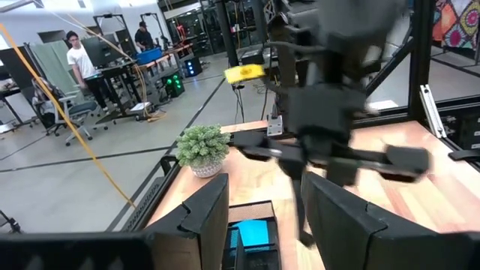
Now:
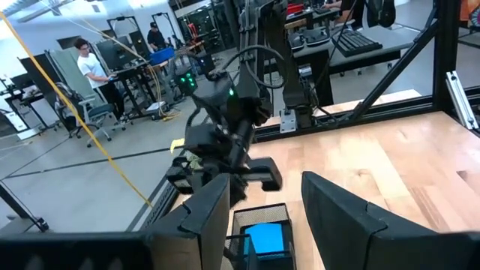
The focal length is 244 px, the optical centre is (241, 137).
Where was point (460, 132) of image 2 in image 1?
[430, 140]
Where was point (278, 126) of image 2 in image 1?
[265, 129]
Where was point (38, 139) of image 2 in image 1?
[11, 136]
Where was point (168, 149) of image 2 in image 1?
[153, 150]
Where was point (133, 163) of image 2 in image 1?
[114, 163]
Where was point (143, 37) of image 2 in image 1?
[130, 36]
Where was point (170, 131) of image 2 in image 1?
[154, 132]
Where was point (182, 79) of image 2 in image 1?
[169, 81]
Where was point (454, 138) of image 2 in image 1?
[425, 145]
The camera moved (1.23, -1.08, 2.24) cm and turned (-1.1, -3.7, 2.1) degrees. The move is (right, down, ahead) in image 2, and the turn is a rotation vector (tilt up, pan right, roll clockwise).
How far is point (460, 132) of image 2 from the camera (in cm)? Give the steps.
Match in image 1: (430, 140)
Lens distortion: small
With the camera's turn undone = (430, 140) rotated by (1.1, 3.7, -2.1) degrees = (457, 128)
Disparity in y = 128 - 132 = -4 px, too small to triangulate
Estimated depth ≈ 55.8 cm
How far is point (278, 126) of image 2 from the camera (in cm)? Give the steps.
Match in image 1: (265, 129)
Lens distortion: small
With the camera's turn undone = (265, 129) rotated by (1.1, 3.7, -2.1) degrees = (281, 123)
Disparity in x = 281 - 278 = 3 px, too small to triangulate
Estimated depth ≈ 82.1 cm
